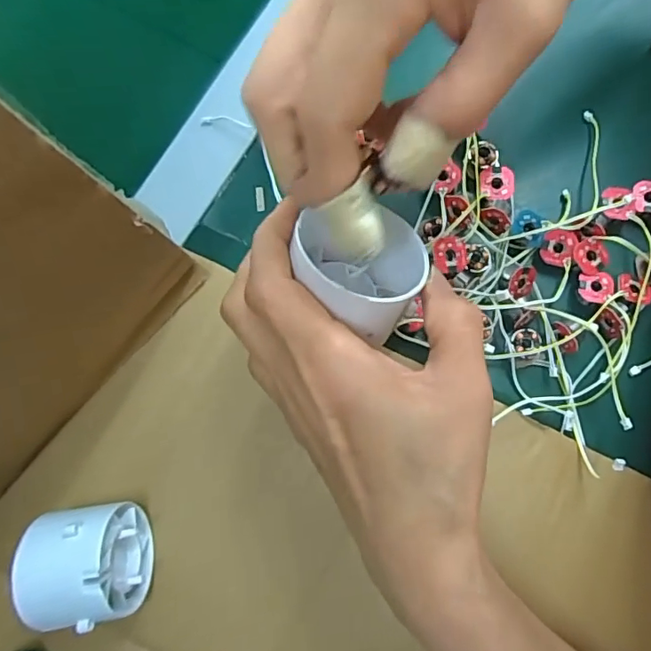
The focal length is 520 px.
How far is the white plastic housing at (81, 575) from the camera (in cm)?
23.6
